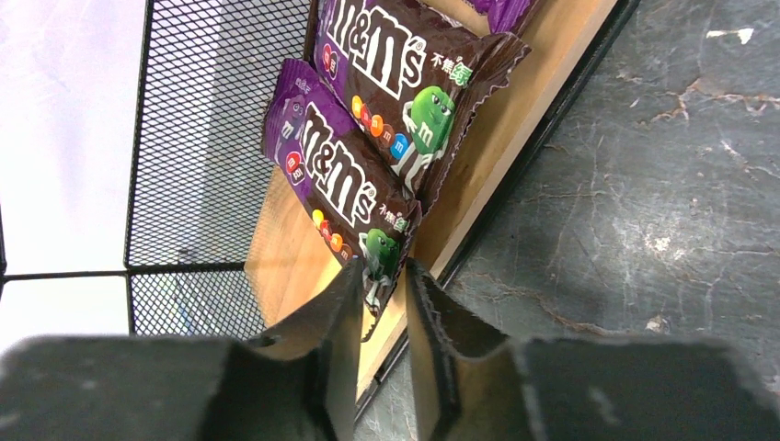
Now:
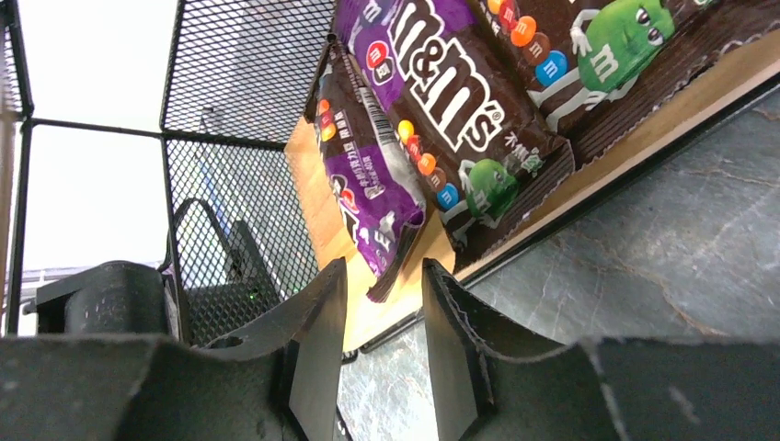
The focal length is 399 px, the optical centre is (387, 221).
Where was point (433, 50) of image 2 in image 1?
[326, 151]
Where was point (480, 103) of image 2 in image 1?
[359, 185]
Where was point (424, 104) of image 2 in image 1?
[326, 194]
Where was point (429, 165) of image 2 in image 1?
[338, 243]
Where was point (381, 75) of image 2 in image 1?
[296, 177]
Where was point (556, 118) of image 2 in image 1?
[409, 179]
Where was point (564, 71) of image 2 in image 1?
[406, 146]
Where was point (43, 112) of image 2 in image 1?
[15, 269]
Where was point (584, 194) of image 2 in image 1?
[459, 236]
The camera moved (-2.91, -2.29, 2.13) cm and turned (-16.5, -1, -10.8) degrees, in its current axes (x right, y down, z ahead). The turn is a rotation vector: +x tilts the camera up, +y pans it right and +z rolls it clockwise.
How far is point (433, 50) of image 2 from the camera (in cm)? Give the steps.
In image 1: (326, 151)
Lens distortion: small
Without the rotation = (326, 151) rotated by (16.5, 1, 10.8) degrees = (354, 12)
Parallax in x = 354 - 433 = -79 px
Pixels from centre = 354 - 387 = -33 px
Depth = (focal length * move right - pixels from centre * move ahead) / parallax = (399 * (-2.91) - (-33) * 2.13) / (-79) = (-1161.09 - (-70.29)) / (-79) = -1090.8 / (-79) = 13.8 cm
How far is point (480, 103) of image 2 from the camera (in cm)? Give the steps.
In image 1: (359, 185)
Lens distortion: small
Without the rotation = (359, 185) rotated by (16.5, 1, 10.8) degrees = (383, 59)
Parallax in x = 383 - 480 = -97 px
Pixels from centre = 383 - 387 = -4 px
Depth = (focal length * move right - pixels from centre * move ahead) / parallax = (399 * (-2.91) - (-4) * 2.13) / (-97) = (-1161.09 - (-8.52)) / (-97) = -1152.57 / (-97) = 11.9 cm
